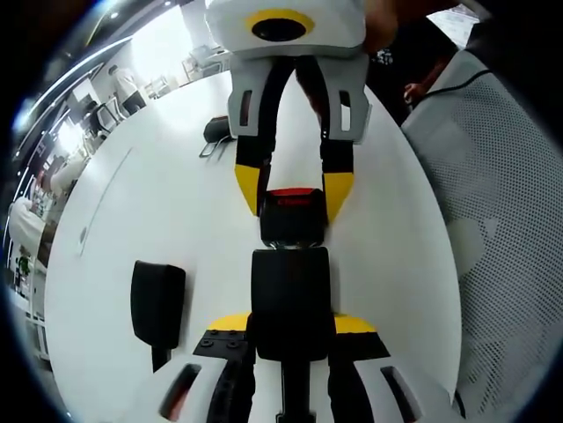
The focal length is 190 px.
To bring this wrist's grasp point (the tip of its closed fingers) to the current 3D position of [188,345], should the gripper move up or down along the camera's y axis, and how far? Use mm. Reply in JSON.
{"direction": "down", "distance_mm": 46}

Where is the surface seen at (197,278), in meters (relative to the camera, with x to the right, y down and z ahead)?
(-0.082, 0.048, 0.147)

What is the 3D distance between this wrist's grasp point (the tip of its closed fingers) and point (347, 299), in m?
0.04

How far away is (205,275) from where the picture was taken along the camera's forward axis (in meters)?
0.15

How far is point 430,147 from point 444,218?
0.10 meters

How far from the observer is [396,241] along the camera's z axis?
0.478 ft

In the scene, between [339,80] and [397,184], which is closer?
[339,80]

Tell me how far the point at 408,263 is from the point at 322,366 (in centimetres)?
11.0

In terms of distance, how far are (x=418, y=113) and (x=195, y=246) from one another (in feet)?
1.07

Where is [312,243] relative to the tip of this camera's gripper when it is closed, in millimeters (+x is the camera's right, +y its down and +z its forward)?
(14, -44, 26)

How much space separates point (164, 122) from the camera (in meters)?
0.32

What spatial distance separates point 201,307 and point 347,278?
0.407ft

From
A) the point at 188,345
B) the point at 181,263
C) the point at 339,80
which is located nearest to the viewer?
the point at 339,80

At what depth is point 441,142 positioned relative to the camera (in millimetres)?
157

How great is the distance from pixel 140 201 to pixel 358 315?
0.30m

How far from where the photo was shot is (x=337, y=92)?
0.301 ft

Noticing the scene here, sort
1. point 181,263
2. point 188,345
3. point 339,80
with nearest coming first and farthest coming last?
point 339,80, point 188,345, point 181,263

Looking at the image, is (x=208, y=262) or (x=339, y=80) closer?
(x=339, y=80)

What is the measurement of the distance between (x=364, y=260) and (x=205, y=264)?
13.7cm

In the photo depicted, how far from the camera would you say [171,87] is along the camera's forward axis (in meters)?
2.24

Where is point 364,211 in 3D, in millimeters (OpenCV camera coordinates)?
(69, -12, 162)

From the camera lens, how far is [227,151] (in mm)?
222

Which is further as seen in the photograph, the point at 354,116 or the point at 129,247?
the point at 129,247

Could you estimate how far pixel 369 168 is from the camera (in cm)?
18.5

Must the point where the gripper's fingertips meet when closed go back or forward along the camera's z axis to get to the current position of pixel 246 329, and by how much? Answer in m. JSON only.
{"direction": "back", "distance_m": 0.032}

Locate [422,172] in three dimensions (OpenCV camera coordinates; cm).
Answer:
(16.1, -6.4, 17.9)

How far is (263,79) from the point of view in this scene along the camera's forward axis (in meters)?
0.09
